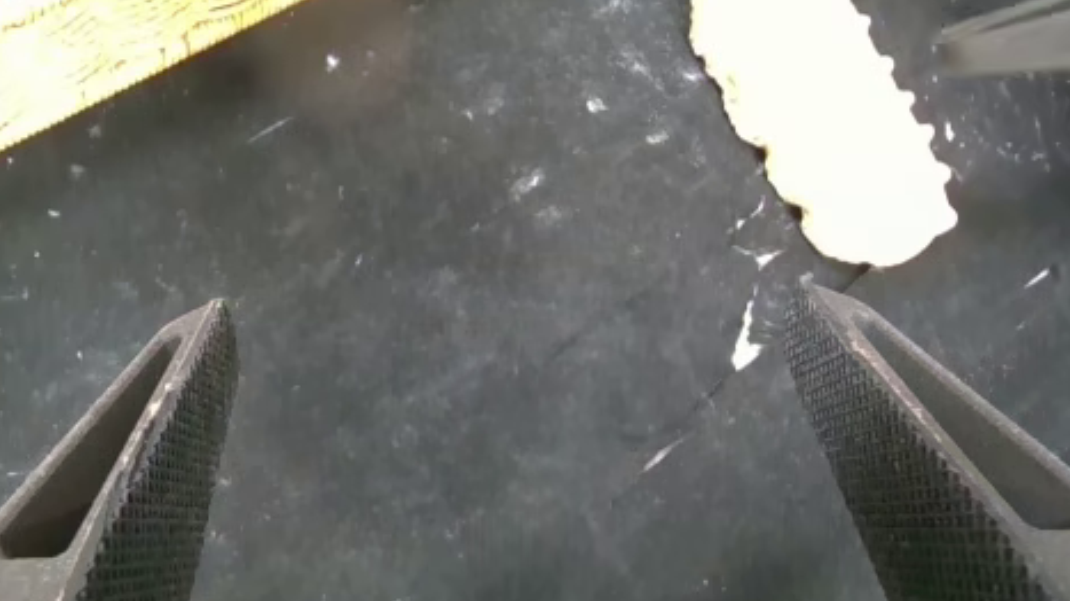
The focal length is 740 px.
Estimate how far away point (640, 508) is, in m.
0.287
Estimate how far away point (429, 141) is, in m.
0.289
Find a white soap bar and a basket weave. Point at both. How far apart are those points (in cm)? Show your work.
White soap bar: at (819, 106), depth ~ 30.2 cm
Basket weave: at (65, 12), depth ~ 21.7 cm
Offset in the image plane ~ 26.5 cm
Depth offset = 30.2 - 21.7 = 8.5 cm
Distance = sqrt(offset in the image plane**2 + depth offset**2) = sqrt(26.5**2 + 8.5**2) = 27.8 cm
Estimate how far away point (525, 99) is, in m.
0.299
